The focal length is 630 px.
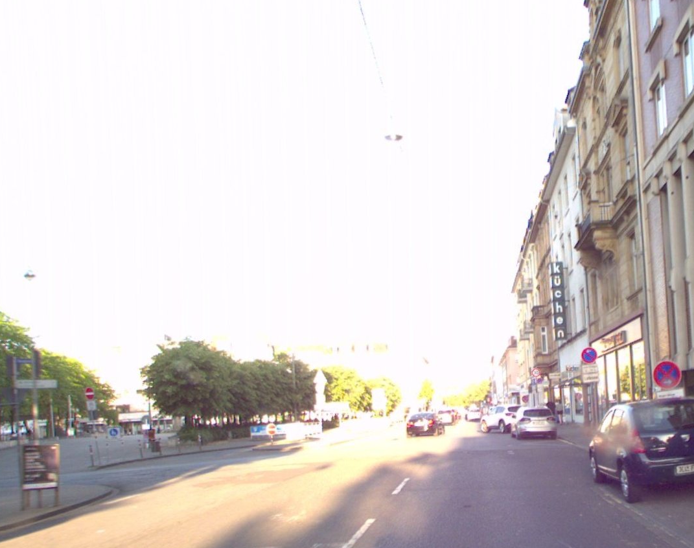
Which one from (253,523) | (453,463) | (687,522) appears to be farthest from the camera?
(453,463)

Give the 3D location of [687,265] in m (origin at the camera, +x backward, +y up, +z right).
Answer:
(-16.56, 0.33, 9.54)

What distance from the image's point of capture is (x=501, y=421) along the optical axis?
35.0 metres

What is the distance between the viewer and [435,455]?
19790 mm

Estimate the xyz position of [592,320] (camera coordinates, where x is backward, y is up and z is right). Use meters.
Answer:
(-30.62, -2.20, 12.61)

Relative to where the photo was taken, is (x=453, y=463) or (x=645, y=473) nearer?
(x=645, y=473)

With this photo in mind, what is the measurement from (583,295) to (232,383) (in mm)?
29909

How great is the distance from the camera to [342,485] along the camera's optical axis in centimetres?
1289

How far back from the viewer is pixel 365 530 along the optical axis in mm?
7579

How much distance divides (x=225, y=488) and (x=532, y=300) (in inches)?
1962

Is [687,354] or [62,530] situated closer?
[62,530]

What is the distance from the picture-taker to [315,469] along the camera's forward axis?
17673mm

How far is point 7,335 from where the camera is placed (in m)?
63.2

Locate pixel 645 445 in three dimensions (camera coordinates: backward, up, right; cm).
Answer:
(-831, -240, 436)

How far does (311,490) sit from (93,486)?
920 centimetres

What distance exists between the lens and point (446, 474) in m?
13.5

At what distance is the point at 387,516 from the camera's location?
8.50 m

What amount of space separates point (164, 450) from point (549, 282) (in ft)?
96.1

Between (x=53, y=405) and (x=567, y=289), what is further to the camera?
(x=53, y=405)

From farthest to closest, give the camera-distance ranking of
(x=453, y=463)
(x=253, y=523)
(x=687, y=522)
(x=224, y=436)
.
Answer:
1. (x=224, y=436)
2. (x=453, y=463)
3. (x=253, y=523)
4. (x=687, y=522)

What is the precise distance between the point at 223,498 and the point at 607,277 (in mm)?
20884

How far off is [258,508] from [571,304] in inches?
1191

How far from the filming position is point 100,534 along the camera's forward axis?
9481 mm
